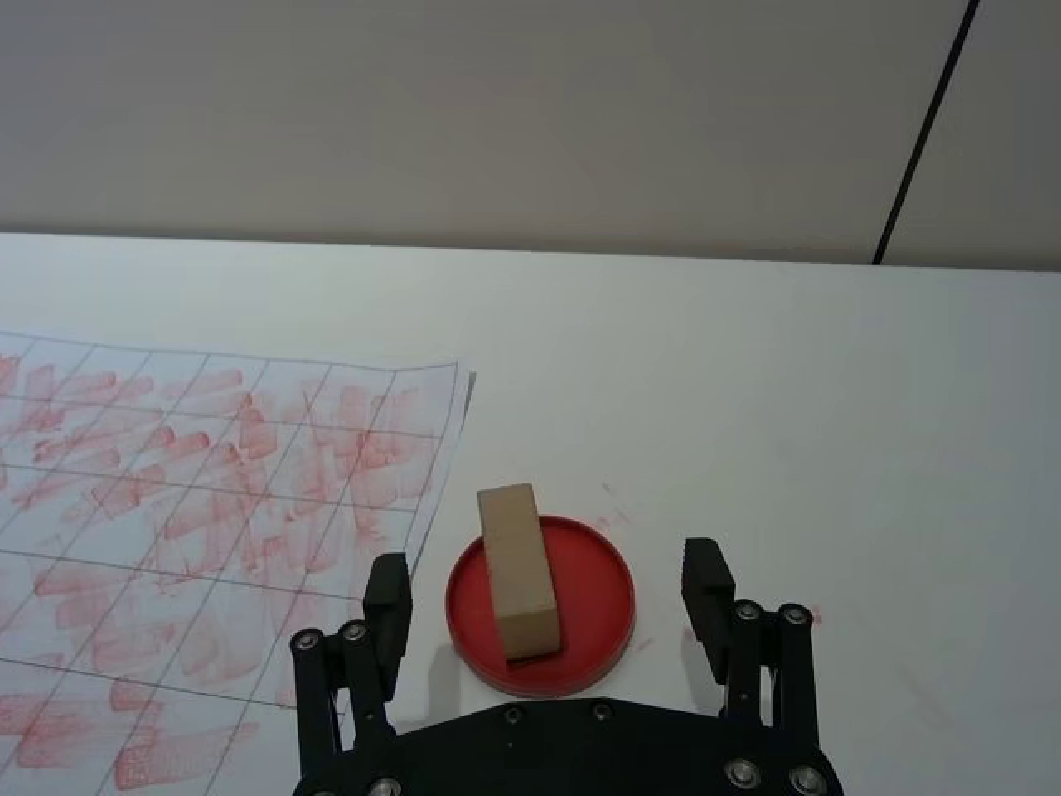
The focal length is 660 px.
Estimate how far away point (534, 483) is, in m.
0.267
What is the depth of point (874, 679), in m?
0.208
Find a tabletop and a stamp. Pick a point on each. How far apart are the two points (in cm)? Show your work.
Tabletop: at (829, 383), depth ≈ 29.3 cm
Stamp: at (518, 571), depth ≈ 20.2 cm
Offset in the image plane ≈ 15.1 cm
Depth offset = 29.3 − 20.2 = 9.1 cm
Distance = √(offset in the image plane² + depth offset²) = √(15.1² + 9.1²) = 17.6 cm
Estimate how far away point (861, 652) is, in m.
0.214
